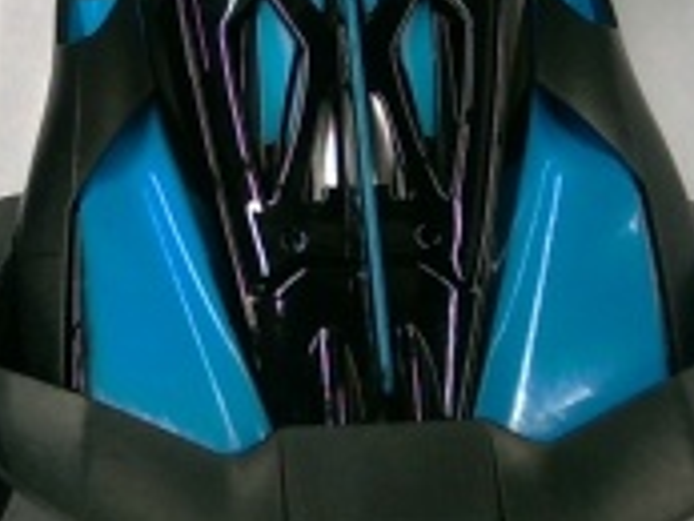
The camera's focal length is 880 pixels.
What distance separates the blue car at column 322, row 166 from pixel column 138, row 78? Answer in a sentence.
Going straight from the blue car at column 322, row 166 to pixel column 138, row 78 covers 1.9 centimetres.
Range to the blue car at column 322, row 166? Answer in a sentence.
Looking through the camera, the blue car at column 322, row 166 is about 7.4 centimetres away.
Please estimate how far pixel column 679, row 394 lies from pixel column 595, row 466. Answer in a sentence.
The distance separating pixel column 679, row 394 and pixel column 595, row 466 is roughly 1.0 centimetres.
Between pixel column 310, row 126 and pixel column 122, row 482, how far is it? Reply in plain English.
Straight-line distance, pixel column 122, row 482 to pixel column 310, row 126: 3.3 centimetres.
